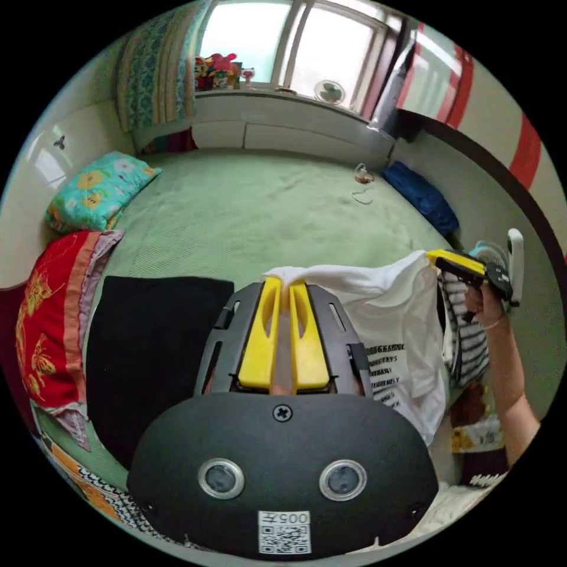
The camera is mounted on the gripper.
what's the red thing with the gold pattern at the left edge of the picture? a pillow
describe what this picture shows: A fisheye view from a black and yellow gripper over a bed with a green cover, with pillows, a black cloth and a white printed garment on it, a window behind, and a person's hand holding another gripper on the right.
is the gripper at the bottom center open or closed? It's nearly closed, with only a narrow gap between the yellow jaws.
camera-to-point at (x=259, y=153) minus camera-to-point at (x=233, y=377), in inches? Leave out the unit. 30.3
